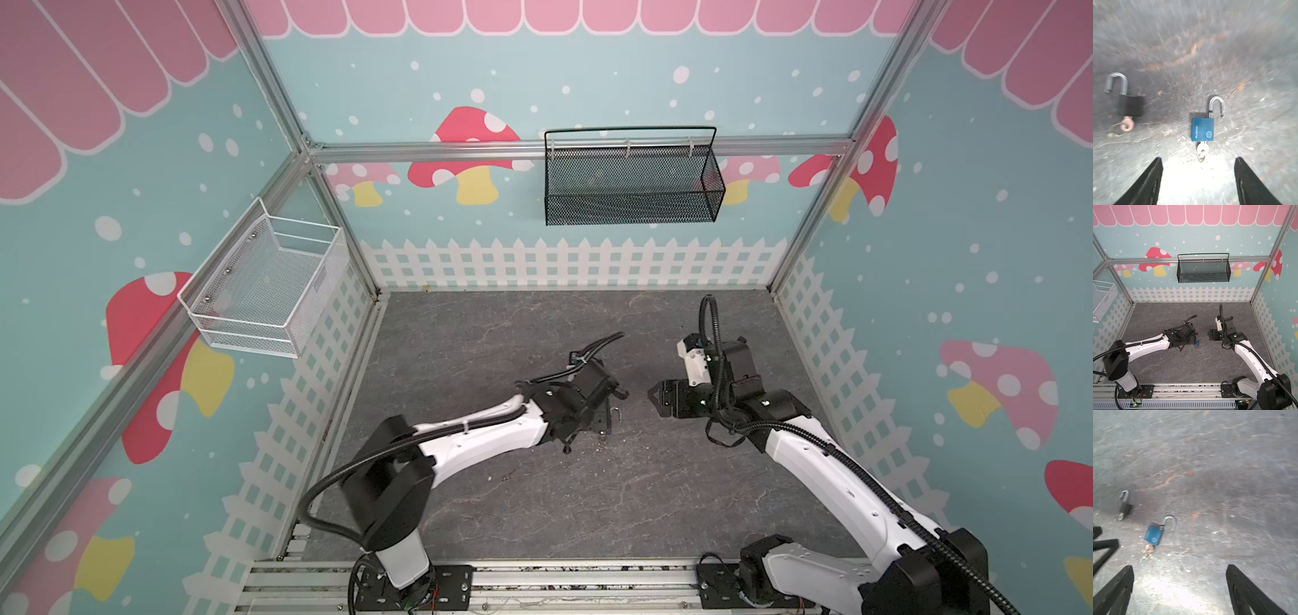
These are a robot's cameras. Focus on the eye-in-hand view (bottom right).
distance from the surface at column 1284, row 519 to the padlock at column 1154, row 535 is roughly 26.2 centimetres
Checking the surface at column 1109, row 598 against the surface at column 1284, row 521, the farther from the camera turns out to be the surface at column 1284, row 521.
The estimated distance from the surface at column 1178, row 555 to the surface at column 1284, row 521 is 21.4 centimetres.
